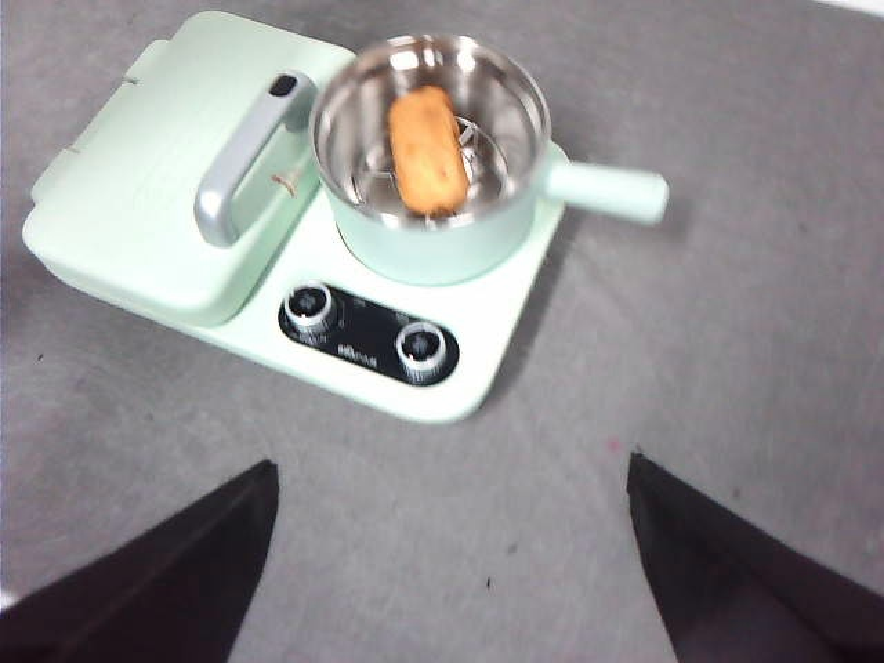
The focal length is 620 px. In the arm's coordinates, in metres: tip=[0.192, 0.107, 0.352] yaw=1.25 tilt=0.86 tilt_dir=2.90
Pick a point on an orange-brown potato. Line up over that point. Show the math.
Orange-brown potato: at (431, 176)
Spot straight below the gripper: (491, 605)
Gap right in the picture ≈ -0.033 m
Gap up in the picture ≈ 0.244 m
Picture right, in the arm's axes = (cos(yaw), sin(yaw)) = (cos(1.25), sin(1.25)) = (0.315, 0.949)
Picture up, in the arm's axes = (-sin(yaw), cos(yaw)) = (-0.949, 0.315)
Move = gap right · picture right + gap up · picture up = -0.033 · (0.315, 0.949) + 0.244 · (-0.949, 0.315) = (-0.242, 0.046) m
Target = tip + move = (0.192, 0.107) + (-0.242, 0.046) = (-0.050, 0.153) m
Length of the move = √((-0.242)² + 0.046²) = 0.246 m
Lined up before moving (within 0.02 m)? 0.246 ≥ 0.02, so no
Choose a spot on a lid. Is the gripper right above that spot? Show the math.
Lid: at (112, 224)
Spot straight below the gripper: (491, 605)
Gap right in the picture ≈ -0.262 m
Gap up in the picture ≈ 0.236 m
Picture right, in the arm's axes = (cos(yaw), sin(yaw)) = (cos(1.25), sin(1.25)) = (0.315, 0.949)
Picture up, in the arm's axes = (-sin(yaw), cos(yaw)) = (-0.949, 0.315)
Move = gap right · picture right + gap up · picture up = -0.262 · (0.315, 0.949) + 0.236 · (-0.949, 0.315) = (-0.306, -0.174) m
Target = tip + move = (0.192, 0.107) + (-0.306, -0.174) = (-0.114, -0.067) m
Length of the move = √((-0.306)² + (-0.174)²) = 0.352 m
Lined up (within 0.02 m)? 0.352 ≥ 0.02, so no
